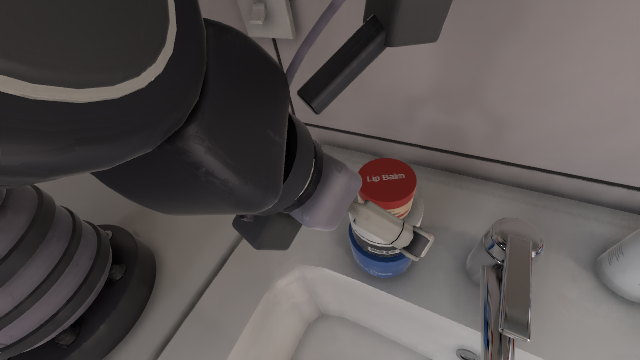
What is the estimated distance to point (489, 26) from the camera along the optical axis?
10.86 inches

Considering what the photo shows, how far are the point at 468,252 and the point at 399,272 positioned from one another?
9.8 centimetres

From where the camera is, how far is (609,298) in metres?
0.291

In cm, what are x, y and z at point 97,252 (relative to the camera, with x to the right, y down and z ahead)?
(-28.0, 9.1, 33.6)

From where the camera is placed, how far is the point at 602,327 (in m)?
0.276

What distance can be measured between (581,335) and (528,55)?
294 mm

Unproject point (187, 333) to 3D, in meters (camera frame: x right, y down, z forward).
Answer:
(-0.165, 0.191, 0.333)

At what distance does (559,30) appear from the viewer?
0.254 meters

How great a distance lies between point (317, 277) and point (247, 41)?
34.1cm

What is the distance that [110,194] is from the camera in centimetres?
53.6

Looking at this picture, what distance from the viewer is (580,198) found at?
37.1 cm

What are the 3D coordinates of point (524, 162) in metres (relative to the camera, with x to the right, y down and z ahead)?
(0.282, -0.024, 0.369)

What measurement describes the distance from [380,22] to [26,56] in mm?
98

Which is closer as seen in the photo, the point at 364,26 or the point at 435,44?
the point at 364,26

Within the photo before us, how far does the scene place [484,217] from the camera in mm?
374

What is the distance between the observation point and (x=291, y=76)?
91 mm

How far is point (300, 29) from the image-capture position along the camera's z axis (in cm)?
37.3

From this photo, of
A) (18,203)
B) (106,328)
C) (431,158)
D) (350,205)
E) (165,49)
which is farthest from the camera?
(431,158)

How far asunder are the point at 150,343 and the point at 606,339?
512 millimetres

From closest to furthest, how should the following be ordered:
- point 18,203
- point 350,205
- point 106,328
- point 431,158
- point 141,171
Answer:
point 141,171
point 350,205
point 18,203
point 106,328
point 431,158

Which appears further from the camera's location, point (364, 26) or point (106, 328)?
point (106, 328)

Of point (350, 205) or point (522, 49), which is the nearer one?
point (350, 205)

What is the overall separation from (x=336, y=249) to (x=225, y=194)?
0.326 meters
